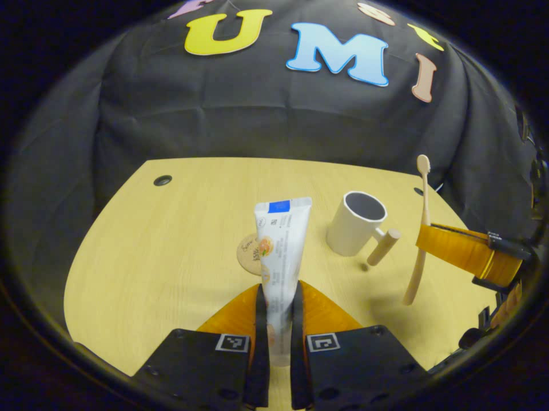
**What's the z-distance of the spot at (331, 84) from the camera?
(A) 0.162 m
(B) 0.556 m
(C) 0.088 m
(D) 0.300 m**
B

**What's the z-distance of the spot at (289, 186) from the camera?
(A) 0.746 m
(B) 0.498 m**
B

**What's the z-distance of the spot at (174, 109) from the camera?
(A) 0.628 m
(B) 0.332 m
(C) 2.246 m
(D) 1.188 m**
A

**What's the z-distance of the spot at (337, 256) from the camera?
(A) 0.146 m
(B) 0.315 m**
B

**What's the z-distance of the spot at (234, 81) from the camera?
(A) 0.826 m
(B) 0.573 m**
B

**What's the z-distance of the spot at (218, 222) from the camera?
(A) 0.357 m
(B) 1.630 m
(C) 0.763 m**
A

